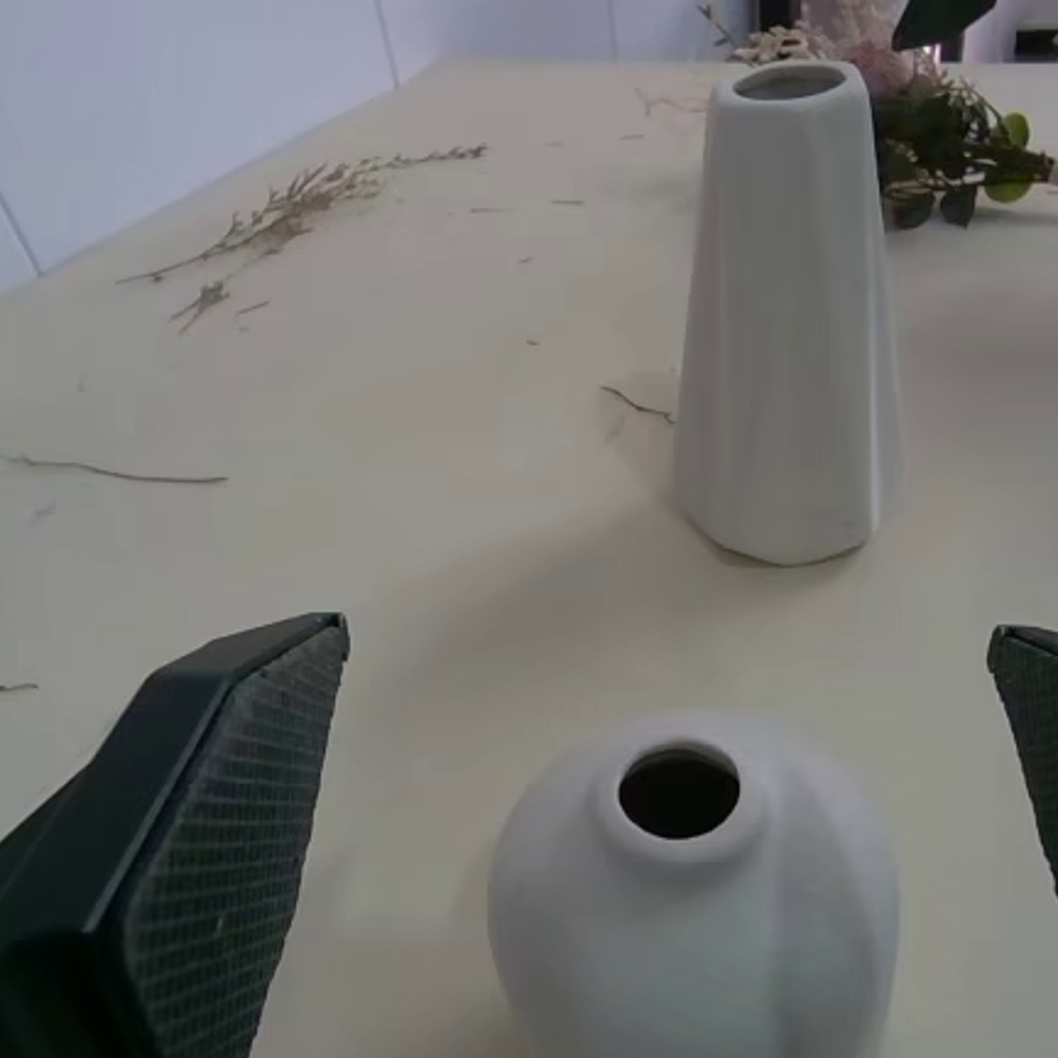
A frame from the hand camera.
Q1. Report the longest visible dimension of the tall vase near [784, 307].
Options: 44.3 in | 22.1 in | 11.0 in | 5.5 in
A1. 5.5 in

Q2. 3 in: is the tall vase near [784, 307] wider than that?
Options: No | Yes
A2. No

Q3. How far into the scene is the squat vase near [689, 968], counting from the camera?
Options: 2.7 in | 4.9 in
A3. 4.9 in

